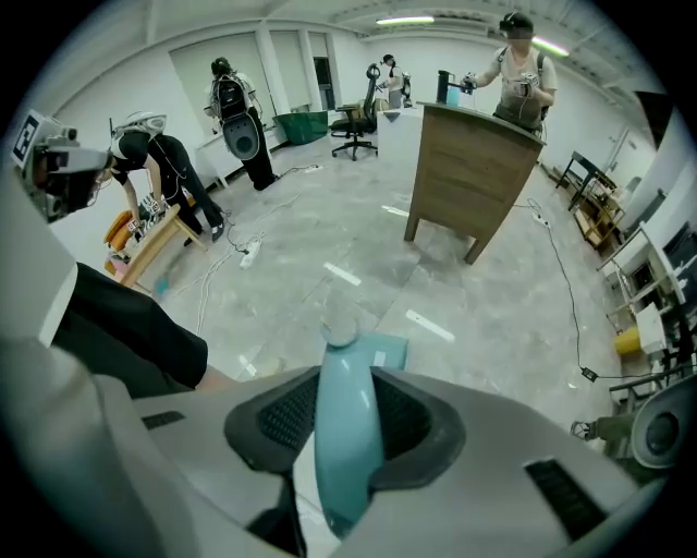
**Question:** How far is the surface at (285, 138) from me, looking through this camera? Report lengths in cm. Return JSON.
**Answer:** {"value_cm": 253.9}

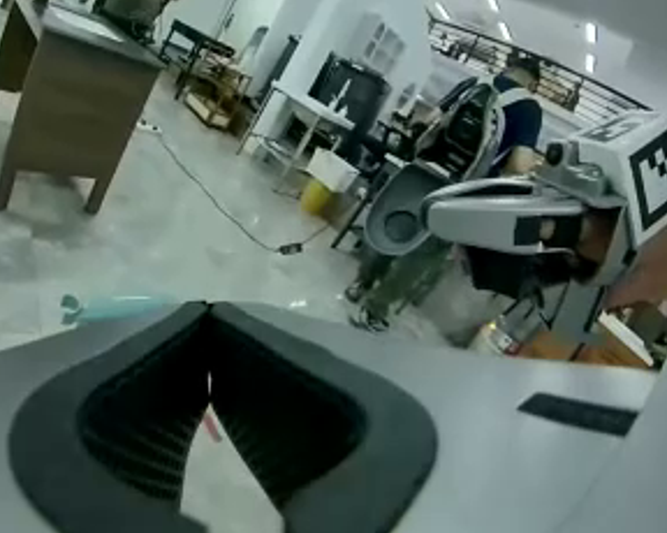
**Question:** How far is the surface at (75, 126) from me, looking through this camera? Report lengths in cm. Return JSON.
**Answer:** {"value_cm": 91.5}

